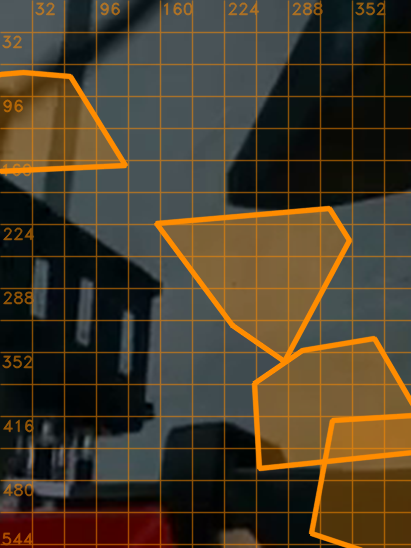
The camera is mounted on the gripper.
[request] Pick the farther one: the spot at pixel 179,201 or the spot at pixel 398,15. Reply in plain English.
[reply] Measured from the camera, the farther of the spot at pixel 179,201 and the spot at pixel 398,15 is the spot at pixel 179,201.
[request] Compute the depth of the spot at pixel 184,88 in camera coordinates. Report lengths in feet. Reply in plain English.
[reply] From the lens, the spot at pixel 184,88 is about 5.3 feet away.
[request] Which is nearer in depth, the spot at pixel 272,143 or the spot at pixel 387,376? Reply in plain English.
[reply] Of the spot at pixel 272,143 and the spot at pixel 387,376, the lower depth value goes to the spot at pixel 272,143.
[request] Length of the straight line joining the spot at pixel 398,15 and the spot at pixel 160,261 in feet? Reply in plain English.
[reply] From the spot at pixel 398,15 to the spot at pixel 160,261 it is 4.7 feet.
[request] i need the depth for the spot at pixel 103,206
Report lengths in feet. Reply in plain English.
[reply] The depth at the spot at pixel 103,206 is 5.4 feet.
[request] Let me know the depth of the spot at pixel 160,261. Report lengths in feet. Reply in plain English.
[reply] The spot at pixel 160,261 sits 5.0 feet from the camera.
